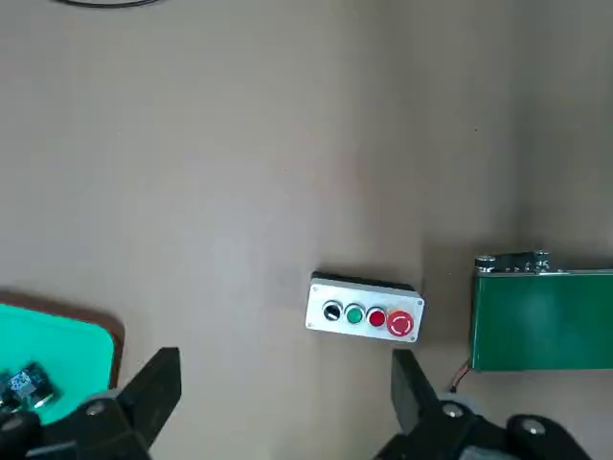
- Straight-line distance from the fingertips of the gripper to the emergency-stop button at (398, 321): at most 30 centimeters?
- Nope.
- Keeping the gripper fixed, which way in the image must the green button at (354, 315) be moved to line up with it: left or right?
- Left.
